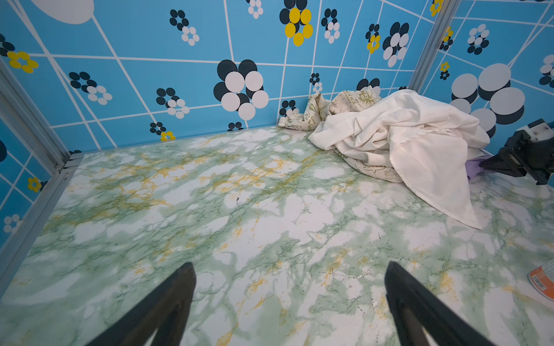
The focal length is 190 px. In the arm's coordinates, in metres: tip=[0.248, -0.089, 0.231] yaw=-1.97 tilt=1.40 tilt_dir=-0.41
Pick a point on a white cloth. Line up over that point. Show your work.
White cloth: at (414, 135)
Spot straight below the gripper: below the picture
Error right in the picture ≈ 0.285 m
Error up in the picture ≈ 0.322 m
Picture right, in the arm's axes = (cos(yaw), sin(yaw)) = (cos(-1.97), sin(-1.97)) = (-0.389, -0.921)
Picture up, in the arm's axes = (-sin(yaw), cos(yaw)) = (0.921, -0.389)
Move = error right * picture right + error up * picture up = 0.285 * (-0.389, -0.921) + 0.322 * (0.921, -0.389) = (0.186, -0.388) m
Target = tip + move = (0.248, -0.089) + (0.186, -0.388) = (0.434, -0.477) m
Length of the move = sqrt(0.186^2 + (-0.388)^2) = 0.430 m
Lined up to begin with (within 0.02 m)? 0.430 >= 0.02, so no
